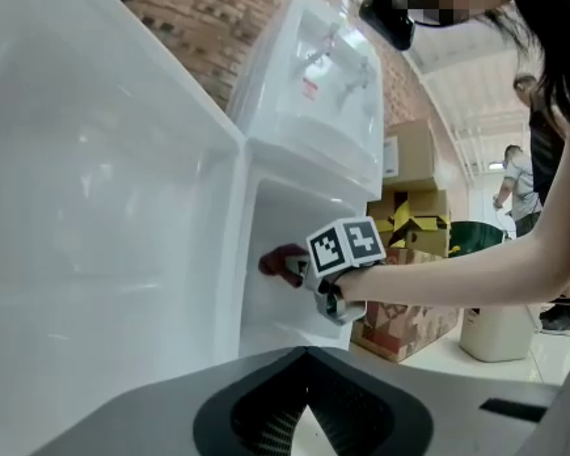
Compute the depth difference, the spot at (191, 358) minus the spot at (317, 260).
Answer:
Roughly -0.074 m.
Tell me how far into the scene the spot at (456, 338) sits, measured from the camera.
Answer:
Roughly 0.512 m.
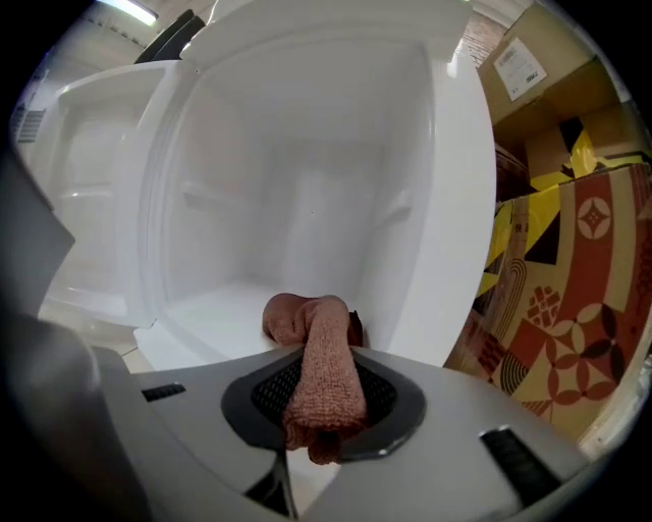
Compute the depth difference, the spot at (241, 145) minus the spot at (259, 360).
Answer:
Roughly 0.107 m.
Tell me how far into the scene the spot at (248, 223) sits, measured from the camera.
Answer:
Roughly 0.234 m.
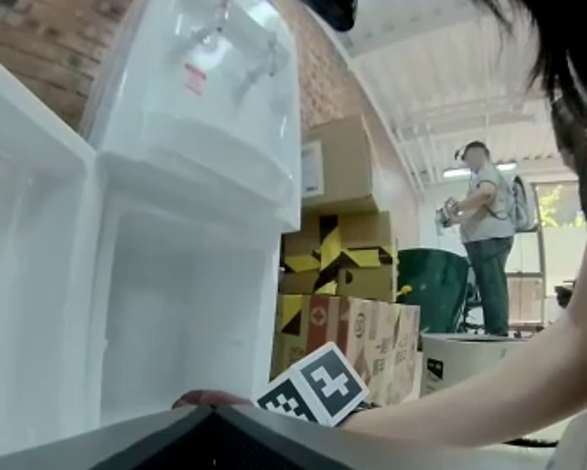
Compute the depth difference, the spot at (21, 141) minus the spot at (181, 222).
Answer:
Roughly -0.181 m.
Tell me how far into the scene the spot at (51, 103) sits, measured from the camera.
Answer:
Roughly 0.392 m.
